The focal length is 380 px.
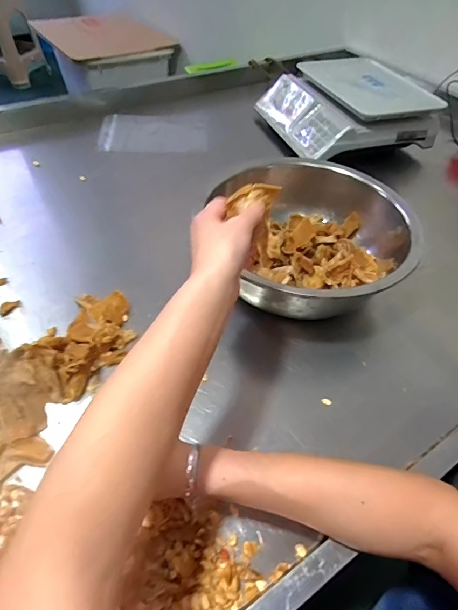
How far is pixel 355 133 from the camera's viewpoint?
85.0 cm

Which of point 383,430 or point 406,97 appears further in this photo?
point 406,97

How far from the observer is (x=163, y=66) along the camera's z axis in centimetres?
227.6

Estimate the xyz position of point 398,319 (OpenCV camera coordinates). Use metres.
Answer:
(0.590, 0.051, 1.320)

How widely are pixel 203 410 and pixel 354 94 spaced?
3.030 feet

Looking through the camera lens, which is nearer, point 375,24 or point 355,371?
point 355,371

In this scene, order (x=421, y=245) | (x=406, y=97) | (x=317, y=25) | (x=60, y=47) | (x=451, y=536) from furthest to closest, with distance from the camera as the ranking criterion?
(x=60, y=47)
(x=317, y=25)
(x=421, y=245)
(x=406, y=97)
(x=451, y=536)

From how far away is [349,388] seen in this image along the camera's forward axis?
1.672 feet

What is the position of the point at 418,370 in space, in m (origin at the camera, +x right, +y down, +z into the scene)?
(0.689, 0.239, 1.373)

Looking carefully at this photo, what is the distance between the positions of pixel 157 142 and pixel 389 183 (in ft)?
2.101

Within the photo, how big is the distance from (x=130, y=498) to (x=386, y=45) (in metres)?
1.935

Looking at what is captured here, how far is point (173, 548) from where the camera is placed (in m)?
0.364

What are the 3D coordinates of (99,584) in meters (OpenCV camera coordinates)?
(-0.064, 0.138, 0.183)

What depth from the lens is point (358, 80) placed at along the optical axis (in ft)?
3.238

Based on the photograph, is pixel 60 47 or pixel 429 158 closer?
pixel 429 158

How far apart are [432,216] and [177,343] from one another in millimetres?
973

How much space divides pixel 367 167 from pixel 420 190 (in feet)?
0.520

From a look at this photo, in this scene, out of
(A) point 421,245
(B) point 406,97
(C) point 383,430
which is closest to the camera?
(C) point 383,430

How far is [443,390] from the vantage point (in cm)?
135.8

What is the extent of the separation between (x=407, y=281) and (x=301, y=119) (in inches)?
23.90

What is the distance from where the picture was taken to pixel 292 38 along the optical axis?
2019 mm

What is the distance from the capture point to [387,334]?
4.533 ft

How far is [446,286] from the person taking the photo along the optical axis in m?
1.097
